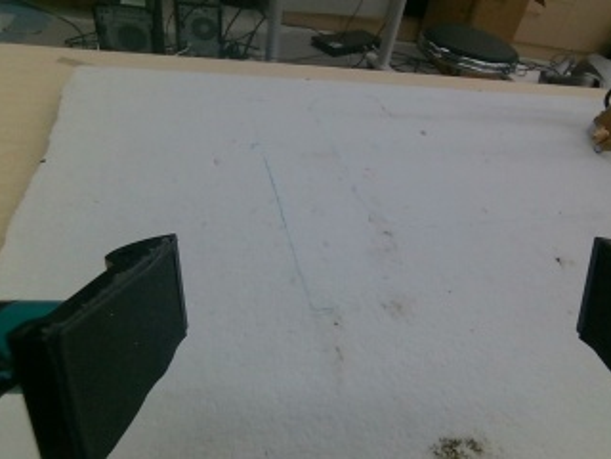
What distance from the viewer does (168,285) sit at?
0.270 ft

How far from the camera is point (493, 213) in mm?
283

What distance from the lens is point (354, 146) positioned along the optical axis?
1.052 ft

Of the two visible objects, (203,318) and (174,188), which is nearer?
(203,318)

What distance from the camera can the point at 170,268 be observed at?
8.4 cm

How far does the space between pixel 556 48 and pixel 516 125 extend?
251.0 centimetres

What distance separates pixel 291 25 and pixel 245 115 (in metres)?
2.163

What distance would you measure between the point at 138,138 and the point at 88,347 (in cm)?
25.2

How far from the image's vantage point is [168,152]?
0.921 feet

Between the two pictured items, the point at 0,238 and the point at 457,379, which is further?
the point at 0,238

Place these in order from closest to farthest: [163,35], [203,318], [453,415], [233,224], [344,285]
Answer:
1. [453,415]
2. [203,318]
3. [344,285]
4. [233,224]
5. [163,35]

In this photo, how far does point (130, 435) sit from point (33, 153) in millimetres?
217

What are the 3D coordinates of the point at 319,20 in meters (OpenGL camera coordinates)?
(0.078, 1.101, -2.176)

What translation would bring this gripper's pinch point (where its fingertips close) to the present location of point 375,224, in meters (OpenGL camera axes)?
(0.025, 0.010, -0.144)

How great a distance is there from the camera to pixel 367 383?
0.179 m

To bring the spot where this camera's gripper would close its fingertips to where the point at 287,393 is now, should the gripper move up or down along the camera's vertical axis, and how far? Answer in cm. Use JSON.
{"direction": "down", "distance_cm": 6.0}

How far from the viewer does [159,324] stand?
7.9 cm

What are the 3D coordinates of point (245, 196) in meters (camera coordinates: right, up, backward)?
(-0.036, 0.021, -0.259)

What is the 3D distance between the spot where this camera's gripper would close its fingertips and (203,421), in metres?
0.099

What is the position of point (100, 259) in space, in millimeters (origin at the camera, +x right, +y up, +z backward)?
(-99, -14, -210)

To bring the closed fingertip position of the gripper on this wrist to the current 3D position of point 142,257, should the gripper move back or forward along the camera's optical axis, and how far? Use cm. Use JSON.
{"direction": "back", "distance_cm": 3.5}

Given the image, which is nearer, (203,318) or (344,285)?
(203,318)

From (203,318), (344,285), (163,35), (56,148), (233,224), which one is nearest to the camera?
(203,318)

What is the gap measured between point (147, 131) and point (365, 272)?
182mm

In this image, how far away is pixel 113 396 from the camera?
0.066 meters

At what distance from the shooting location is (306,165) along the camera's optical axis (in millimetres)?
292

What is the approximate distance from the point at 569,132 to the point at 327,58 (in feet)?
6.332
